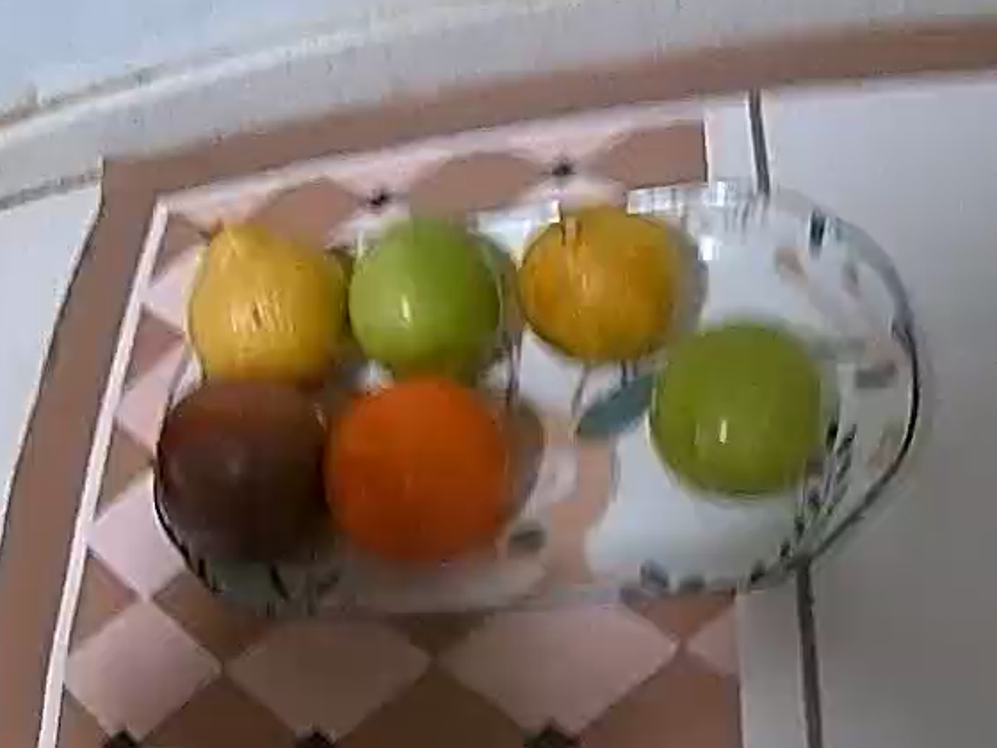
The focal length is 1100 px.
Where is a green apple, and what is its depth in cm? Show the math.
Pixel: (741, 394)
Opposite edges: (721, 494), (755, 323)
Apparent size = √((755 − 721)² + (494 − 323)²) = 174 px
True size ≈ 5.3 cm
Depth = focal length × true size / apparent size = 1100 × 5.3 / 174 = 33.5 cm
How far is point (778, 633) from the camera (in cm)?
34.7
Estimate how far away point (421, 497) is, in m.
0.337
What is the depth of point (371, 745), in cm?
35.4
